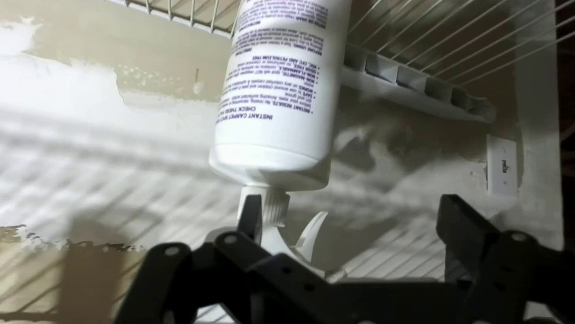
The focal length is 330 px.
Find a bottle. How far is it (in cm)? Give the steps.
Location: (278, 90)
Edge pixels: (219, 101), (334, 116)
Size in the image = √((334 − 219)² + (116 − 101)²) = 116 px
Physical size ≈ 7.2 cm
Distance = focal length × physical size ÷ size in the image = 330 × 7.2 ÷ 116 = 20.5 cm
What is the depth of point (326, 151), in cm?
19.7
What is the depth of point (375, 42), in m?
0.412
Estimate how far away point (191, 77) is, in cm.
44.2
